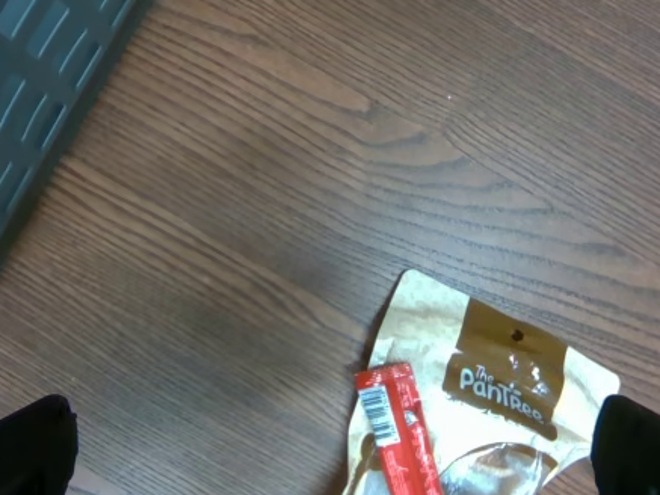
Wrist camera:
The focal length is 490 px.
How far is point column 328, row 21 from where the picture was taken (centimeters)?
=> 30.5 cm
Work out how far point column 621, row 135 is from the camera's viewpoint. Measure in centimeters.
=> 31.3 cm
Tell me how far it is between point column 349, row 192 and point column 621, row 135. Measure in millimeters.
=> 178 mm
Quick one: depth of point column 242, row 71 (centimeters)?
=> 30.2 cm
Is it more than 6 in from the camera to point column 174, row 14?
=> yep
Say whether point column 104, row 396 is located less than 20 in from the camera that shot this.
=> yep
